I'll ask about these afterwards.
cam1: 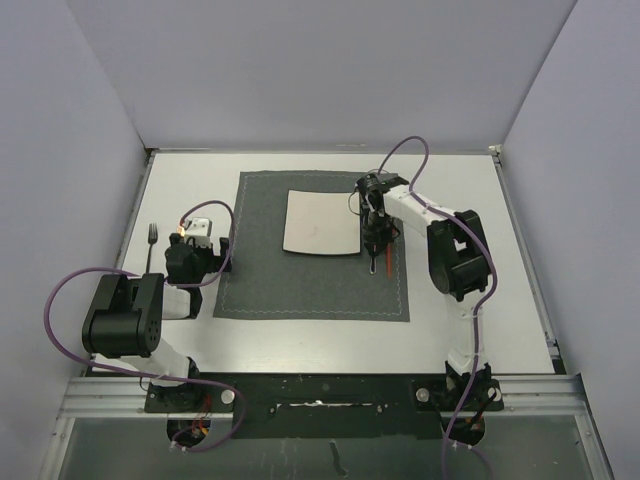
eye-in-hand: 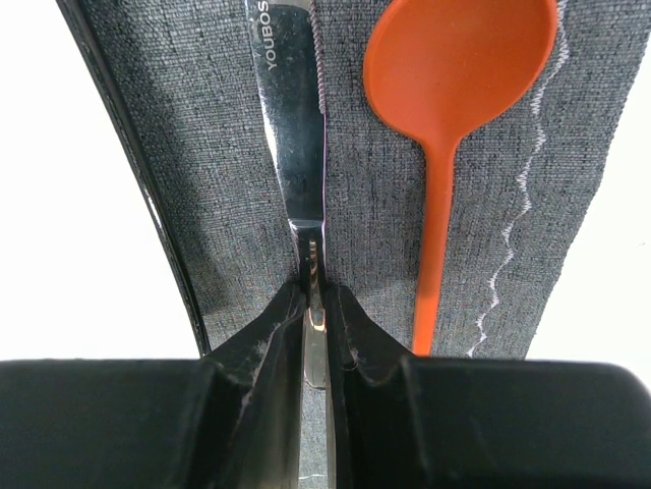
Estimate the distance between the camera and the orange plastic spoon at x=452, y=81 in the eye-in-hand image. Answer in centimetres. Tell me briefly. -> The depth is 9.3 cm.
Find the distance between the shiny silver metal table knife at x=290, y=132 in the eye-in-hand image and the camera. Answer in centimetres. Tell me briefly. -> I'd say 10.7 cm.
